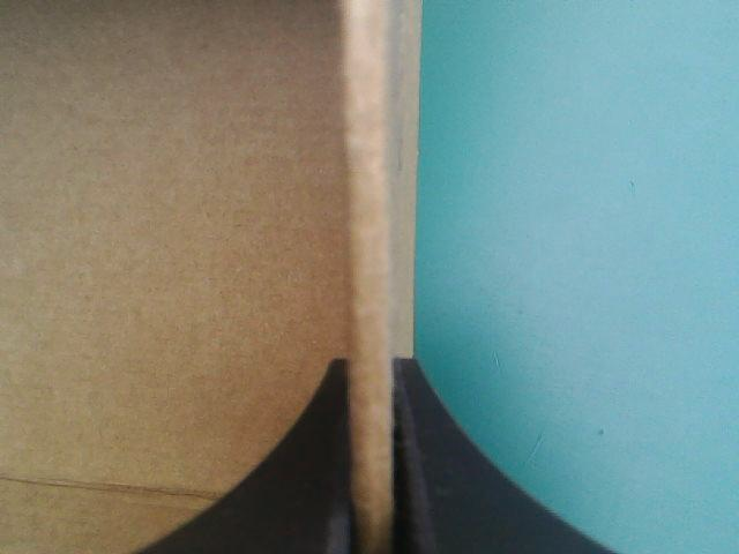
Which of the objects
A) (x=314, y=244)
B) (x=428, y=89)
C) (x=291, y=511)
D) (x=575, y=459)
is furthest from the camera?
(x=428, y=89)

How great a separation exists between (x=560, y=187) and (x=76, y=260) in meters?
0.337

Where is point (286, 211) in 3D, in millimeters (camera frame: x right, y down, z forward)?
(-24, -11, 166)

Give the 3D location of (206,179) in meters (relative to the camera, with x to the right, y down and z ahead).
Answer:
(-0.047, -0.021, 0.168)

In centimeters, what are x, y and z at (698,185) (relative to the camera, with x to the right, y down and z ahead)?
(22.5, -4.4, 39.3)

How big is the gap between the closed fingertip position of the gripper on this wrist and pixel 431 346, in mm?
290

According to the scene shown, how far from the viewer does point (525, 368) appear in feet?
1.265

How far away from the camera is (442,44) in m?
0.486

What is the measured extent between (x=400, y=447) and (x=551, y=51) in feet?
1.432

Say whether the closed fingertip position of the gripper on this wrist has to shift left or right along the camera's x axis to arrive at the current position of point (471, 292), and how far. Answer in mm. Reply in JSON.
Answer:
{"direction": "right", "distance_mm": 73}

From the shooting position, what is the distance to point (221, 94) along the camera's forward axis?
0.535 feet

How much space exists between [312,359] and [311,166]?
0.058 metres

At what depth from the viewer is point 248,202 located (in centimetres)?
16.8

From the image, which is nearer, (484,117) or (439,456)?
(439,456)

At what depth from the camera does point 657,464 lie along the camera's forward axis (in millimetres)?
348

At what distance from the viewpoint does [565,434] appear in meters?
0.367

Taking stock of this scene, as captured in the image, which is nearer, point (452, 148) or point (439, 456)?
point (439, 456)

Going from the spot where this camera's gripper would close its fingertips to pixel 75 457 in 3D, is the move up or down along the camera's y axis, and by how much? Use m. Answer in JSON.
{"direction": "down", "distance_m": 0.035}

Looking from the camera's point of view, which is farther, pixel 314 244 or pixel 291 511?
pixel 314 244

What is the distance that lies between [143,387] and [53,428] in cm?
3.7

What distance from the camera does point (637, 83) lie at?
1.401 feet

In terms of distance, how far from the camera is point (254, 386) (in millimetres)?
176

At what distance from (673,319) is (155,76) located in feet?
1.126

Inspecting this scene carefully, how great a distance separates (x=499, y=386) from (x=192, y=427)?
255 mm

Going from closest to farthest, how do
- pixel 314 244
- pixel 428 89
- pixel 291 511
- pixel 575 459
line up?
pixel 291 511
pixel 314 244
pixel 575 459
pixel 428 89

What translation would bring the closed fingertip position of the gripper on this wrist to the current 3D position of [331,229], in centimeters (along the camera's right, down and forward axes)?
(-1.2, -3.8, 4.1)

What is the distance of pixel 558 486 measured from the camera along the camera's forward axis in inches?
14.13
